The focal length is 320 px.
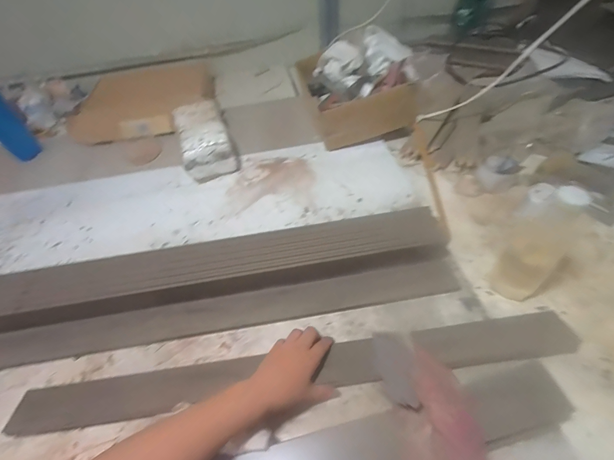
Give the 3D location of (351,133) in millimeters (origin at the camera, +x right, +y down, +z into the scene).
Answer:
(118, -255, 838)

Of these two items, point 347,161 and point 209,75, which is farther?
point 209,75

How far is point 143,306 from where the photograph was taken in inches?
23.08

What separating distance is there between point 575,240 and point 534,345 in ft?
1.10

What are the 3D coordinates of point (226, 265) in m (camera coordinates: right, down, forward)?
(-0.147, 0.065, 0.582)

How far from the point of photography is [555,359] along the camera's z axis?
50.2 cm

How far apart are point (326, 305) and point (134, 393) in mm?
336

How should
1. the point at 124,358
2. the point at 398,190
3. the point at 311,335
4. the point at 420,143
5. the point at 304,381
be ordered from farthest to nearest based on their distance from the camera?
the point at 420,143 > the point at 398,190 > the point at 124,358 > the point at 311,335 > the point at 304,381

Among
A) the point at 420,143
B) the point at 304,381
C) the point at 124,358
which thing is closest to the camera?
the point at 304,381

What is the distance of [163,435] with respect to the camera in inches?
12.93

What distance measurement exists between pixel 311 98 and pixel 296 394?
82.7 cm

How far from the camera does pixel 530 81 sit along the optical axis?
86.3 centimetres

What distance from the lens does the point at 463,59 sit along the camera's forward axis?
1090mm

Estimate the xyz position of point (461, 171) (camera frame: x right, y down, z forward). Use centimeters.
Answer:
(40.6, -15.4, 83.9)

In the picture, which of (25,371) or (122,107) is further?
(122,107)

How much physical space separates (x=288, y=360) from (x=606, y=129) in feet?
3.02

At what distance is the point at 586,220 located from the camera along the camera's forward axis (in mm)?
702

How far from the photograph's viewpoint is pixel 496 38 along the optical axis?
3.919ft

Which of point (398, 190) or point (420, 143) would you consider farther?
point (420, 143)

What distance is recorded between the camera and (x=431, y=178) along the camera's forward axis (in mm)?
804

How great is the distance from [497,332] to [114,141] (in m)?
1.14

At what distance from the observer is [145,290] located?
569 mm

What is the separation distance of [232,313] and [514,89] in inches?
37.21
